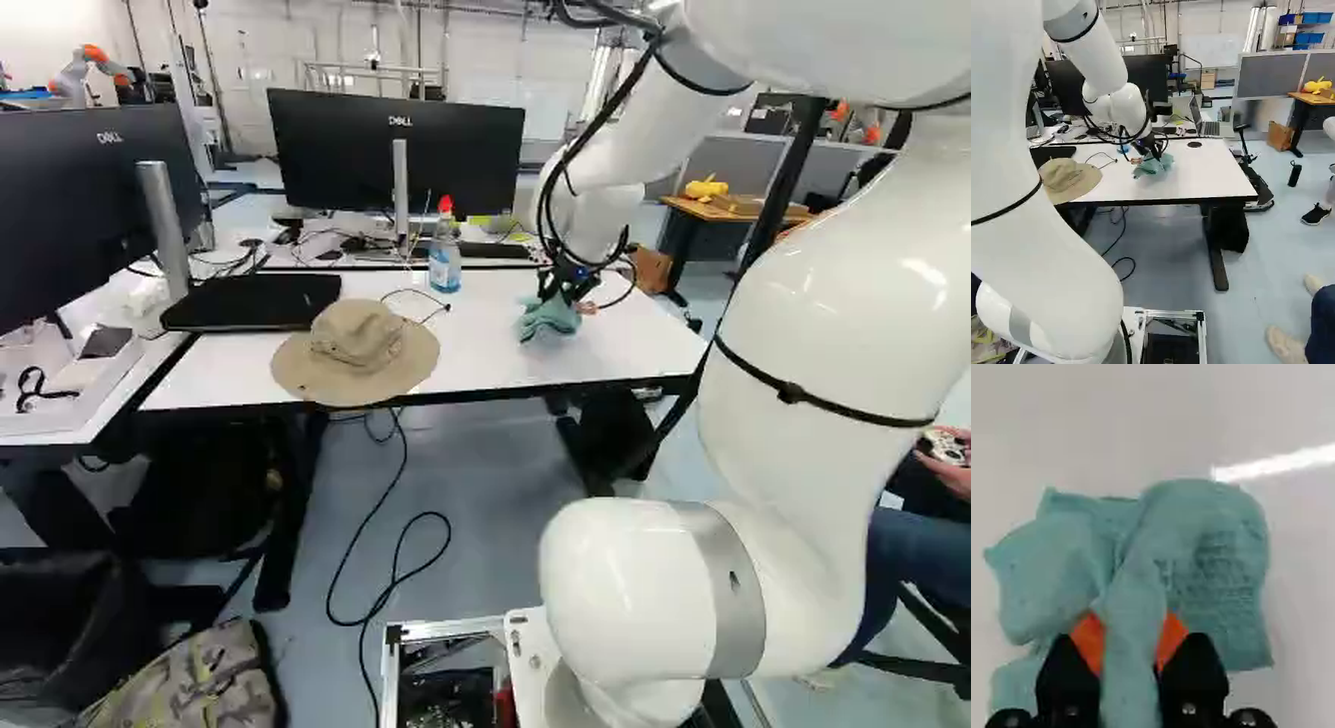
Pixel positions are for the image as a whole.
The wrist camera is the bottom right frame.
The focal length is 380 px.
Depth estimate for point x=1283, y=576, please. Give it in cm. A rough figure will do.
about 28 cm
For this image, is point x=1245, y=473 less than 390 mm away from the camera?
yes
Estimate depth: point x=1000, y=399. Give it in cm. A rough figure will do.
about 31 cm
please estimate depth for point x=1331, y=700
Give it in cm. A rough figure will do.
about 25 cm
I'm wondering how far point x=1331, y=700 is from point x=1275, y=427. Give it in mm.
about 204 mm
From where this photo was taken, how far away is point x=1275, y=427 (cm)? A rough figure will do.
about 31 cm
